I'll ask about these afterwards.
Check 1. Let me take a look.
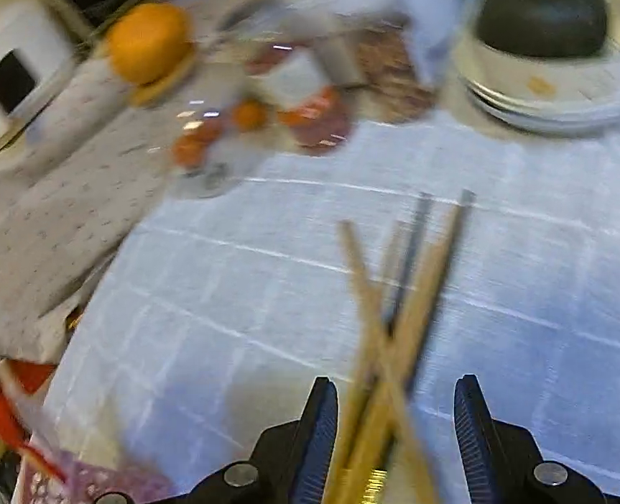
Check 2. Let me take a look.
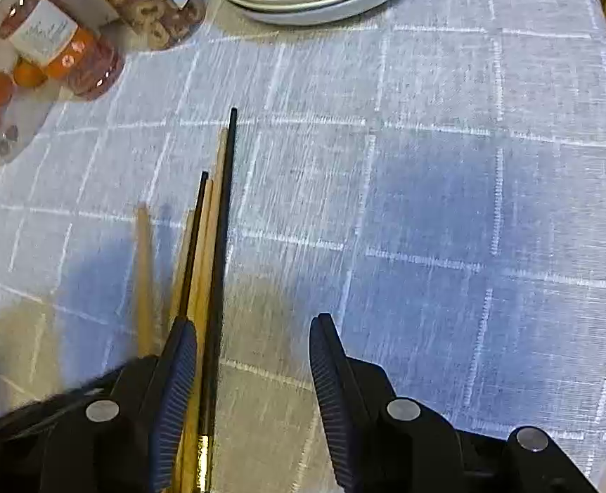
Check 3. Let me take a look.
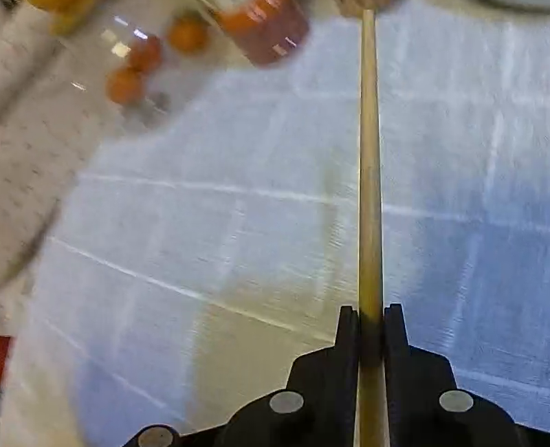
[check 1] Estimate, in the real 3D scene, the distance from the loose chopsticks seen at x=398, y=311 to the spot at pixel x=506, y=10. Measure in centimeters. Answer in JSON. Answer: {"estimate_cm": 21.9}
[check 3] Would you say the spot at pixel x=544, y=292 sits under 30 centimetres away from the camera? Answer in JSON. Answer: {"estimate": true}
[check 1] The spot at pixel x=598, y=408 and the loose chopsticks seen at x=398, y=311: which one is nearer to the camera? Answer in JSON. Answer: {"estimate": "spot at pixel x=598, y=408"}
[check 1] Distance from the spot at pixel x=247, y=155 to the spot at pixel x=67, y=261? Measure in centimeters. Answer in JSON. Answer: {"estimate_cm": 43.4}
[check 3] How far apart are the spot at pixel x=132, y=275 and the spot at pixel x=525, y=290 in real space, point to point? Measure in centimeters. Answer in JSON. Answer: {"estimate_cm": 25.4}
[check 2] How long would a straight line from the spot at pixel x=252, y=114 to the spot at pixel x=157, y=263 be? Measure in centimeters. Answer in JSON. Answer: {"estimate_cm": 11.1}
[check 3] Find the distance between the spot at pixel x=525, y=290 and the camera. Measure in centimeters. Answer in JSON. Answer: {"estimate_cm": 15.7}
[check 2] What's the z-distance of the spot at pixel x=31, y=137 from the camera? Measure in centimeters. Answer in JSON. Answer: {"estimate_cm": 34.3}
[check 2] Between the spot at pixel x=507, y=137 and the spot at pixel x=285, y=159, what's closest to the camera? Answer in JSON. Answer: {"estimate": "spot at pixel x=507, y=137"}
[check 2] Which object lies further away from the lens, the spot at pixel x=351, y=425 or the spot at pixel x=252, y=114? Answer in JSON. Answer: {"estimate": "spot at pixel x=252, y=114"}
